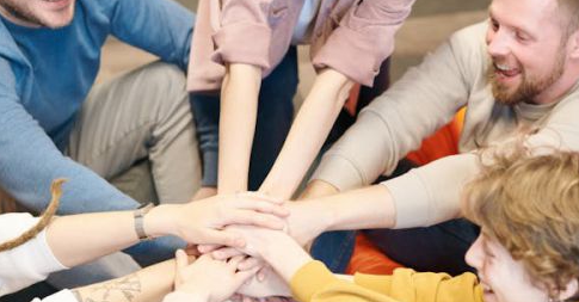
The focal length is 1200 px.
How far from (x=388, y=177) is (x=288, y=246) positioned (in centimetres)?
84

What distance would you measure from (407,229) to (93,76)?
2.77 ft

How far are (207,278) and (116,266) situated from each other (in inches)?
17.7

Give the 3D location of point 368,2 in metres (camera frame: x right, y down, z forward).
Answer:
(0.17, -0.32, 2.65)

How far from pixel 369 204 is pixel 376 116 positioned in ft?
0.88

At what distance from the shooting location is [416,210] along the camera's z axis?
8.04ft

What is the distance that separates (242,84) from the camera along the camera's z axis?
261cm

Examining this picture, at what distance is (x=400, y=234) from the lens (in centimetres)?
281

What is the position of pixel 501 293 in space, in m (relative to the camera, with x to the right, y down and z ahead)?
(0.34, 0.23, 1.91)

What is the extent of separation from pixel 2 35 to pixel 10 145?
263 mm

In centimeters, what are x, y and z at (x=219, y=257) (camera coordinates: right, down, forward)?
(-14, 21, 231)

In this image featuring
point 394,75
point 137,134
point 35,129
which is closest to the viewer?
point 35,129

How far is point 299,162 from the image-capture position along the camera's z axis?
254 centimetres

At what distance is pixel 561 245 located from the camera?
1.81 m

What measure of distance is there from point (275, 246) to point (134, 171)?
0.88 meters

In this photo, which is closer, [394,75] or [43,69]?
[43,69]

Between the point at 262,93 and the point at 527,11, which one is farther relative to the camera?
the point at 262,93

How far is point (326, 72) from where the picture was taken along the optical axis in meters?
2.66

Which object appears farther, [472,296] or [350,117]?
[350,117]

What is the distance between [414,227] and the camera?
2691 millimetres

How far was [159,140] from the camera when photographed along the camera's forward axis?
2.98 m

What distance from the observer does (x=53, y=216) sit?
2.32 m

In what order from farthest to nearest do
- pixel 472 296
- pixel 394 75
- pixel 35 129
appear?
pixel 394 75
pixel 35 129
pixel 472 296
